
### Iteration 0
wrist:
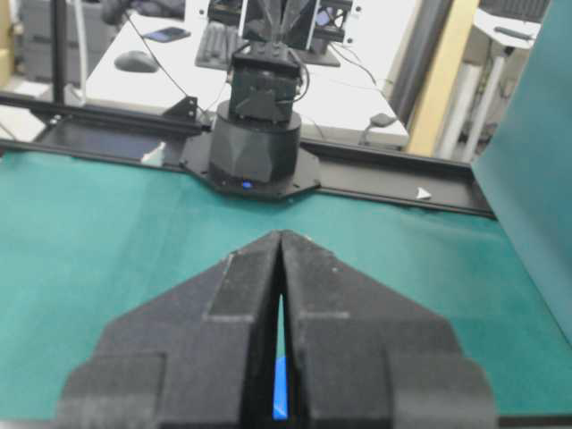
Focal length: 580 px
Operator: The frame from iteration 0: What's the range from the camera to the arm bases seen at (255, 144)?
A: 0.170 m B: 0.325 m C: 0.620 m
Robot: C

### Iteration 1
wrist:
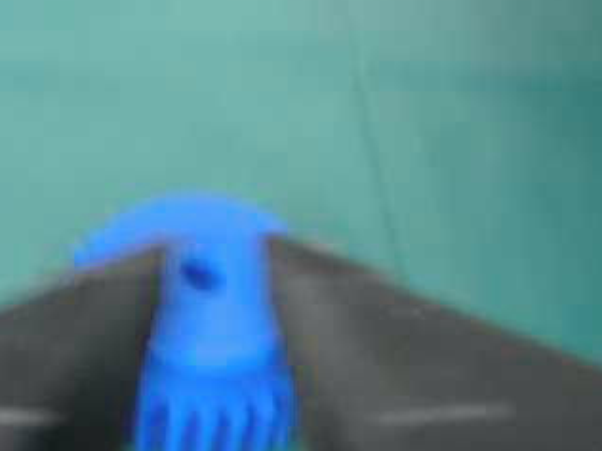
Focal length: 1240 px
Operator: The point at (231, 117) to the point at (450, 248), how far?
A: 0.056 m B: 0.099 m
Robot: B

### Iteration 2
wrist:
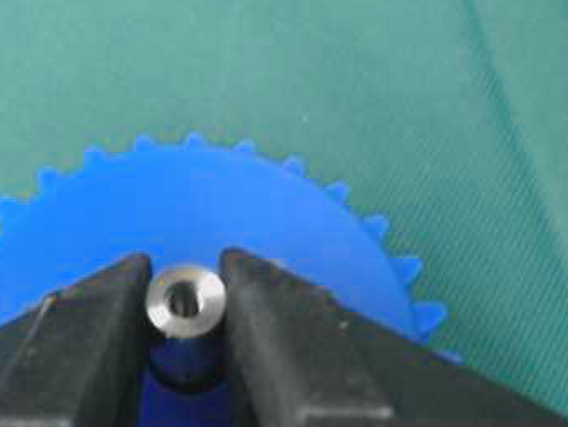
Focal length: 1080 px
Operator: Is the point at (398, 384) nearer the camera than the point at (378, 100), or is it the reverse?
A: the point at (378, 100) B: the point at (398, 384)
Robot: B
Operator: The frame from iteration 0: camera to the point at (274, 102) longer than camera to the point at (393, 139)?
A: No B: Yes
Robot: A

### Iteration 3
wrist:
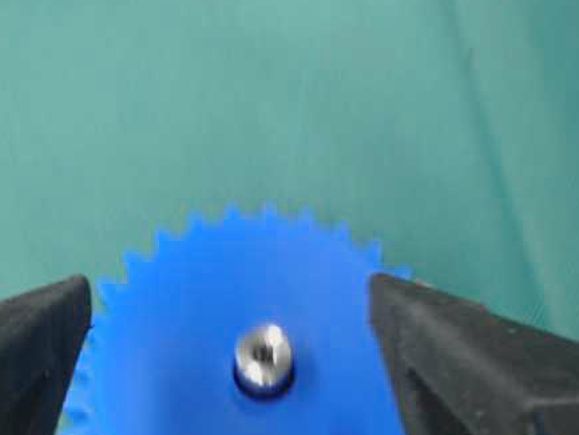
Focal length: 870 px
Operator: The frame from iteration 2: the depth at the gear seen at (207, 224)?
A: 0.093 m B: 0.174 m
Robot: B
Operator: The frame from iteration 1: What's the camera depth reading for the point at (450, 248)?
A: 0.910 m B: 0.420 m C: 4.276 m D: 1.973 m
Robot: B
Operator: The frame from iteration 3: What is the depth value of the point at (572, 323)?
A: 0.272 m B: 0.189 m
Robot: B
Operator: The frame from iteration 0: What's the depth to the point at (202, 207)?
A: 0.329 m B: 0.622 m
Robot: B
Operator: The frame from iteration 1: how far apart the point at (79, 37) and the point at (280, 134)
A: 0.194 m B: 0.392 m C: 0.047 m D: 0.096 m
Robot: D
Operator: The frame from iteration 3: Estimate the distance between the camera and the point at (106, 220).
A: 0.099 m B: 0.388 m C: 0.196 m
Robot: C
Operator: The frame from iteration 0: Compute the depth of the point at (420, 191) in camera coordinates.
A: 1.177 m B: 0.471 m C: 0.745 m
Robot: C
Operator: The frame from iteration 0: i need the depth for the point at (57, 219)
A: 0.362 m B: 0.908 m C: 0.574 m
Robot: C
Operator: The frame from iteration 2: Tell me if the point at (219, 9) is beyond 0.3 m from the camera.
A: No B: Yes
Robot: A
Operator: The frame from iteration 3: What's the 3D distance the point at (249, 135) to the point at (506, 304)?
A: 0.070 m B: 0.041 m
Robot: A
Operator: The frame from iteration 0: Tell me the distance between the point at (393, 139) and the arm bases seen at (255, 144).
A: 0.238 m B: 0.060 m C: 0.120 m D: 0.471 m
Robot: D
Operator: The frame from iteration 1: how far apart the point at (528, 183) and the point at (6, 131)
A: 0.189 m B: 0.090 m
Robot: A
